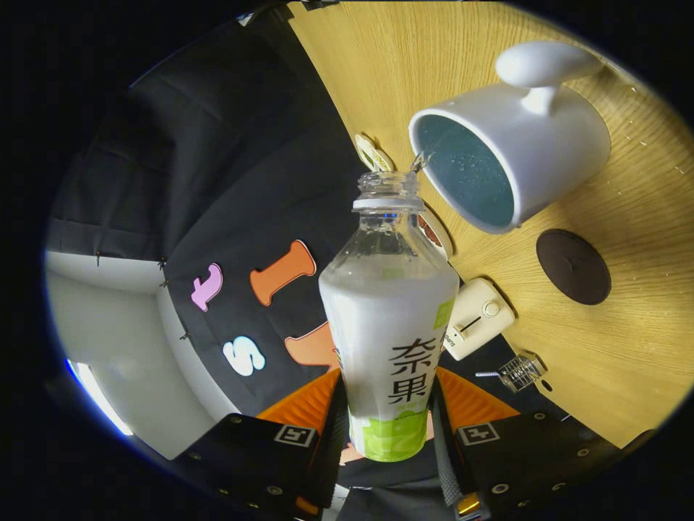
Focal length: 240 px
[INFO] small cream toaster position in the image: <477, 318>
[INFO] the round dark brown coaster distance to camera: 16 centimeters
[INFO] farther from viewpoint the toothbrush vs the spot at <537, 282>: No toothbrush in view
